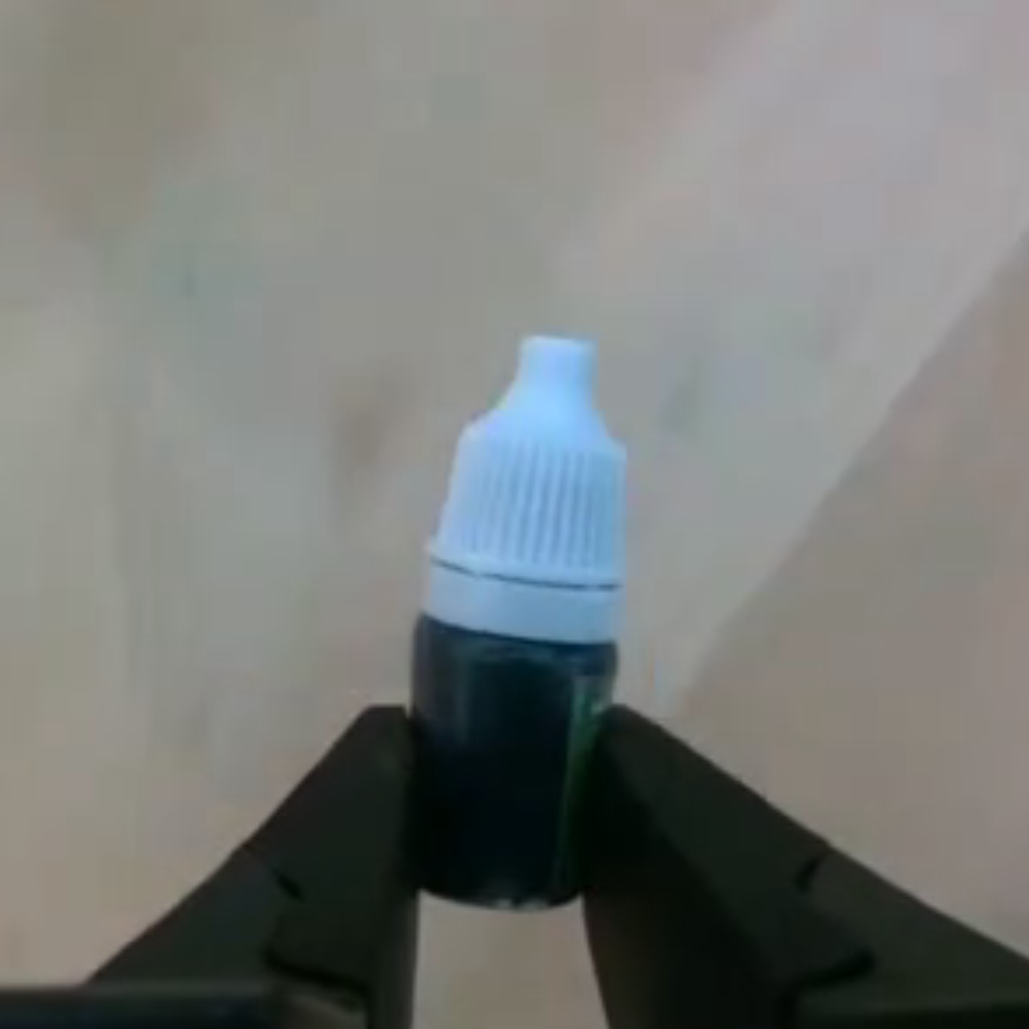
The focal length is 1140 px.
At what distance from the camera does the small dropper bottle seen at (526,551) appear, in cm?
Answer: Approximately 9.4 cm.
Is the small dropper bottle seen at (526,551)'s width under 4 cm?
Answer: yes
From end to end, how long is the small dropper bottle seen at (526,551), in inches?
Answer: 2.0 in, roughly.
